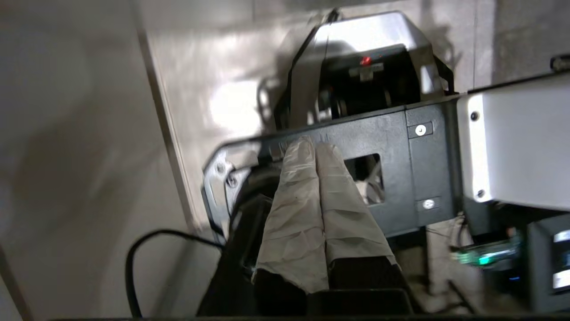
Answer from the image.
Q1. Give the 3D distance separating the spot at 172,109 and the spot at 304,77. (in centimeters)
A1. 52.9cm

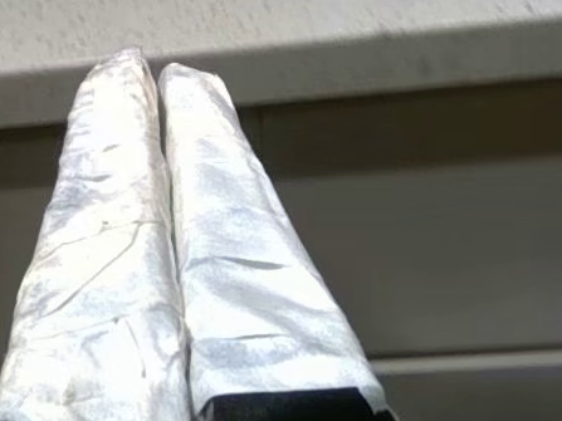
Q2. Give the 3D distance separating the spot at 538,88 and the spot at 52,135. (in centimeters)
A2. 23.8cm

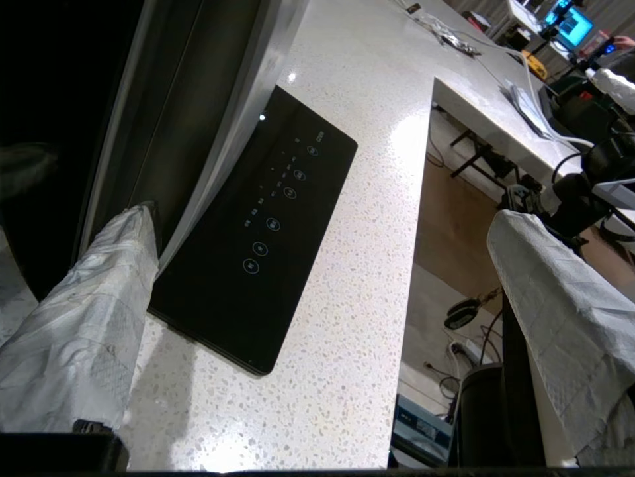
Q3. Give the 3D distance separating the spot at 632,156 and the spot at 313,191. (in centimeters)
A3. 46.9cm

